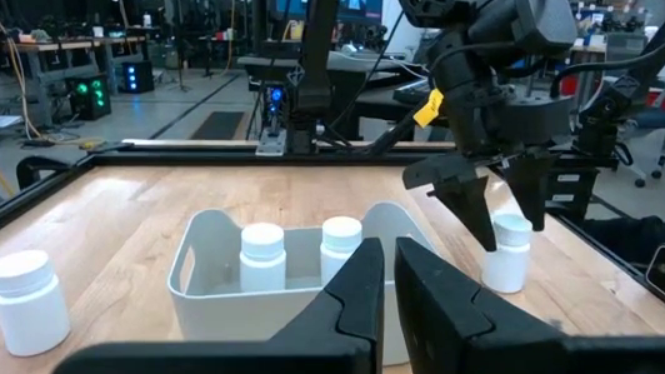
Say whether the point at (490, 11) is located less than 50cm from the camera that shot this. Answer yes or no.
yes
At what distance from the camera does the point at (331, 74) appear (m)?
1.064m
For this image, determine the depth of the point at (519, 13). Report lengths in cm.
30.4cm
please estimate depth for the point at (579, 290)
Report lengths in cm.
39.9cm
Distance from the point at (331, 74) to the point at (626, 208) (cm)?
229.6cm
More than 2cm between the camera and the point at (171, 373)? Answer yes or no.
yes
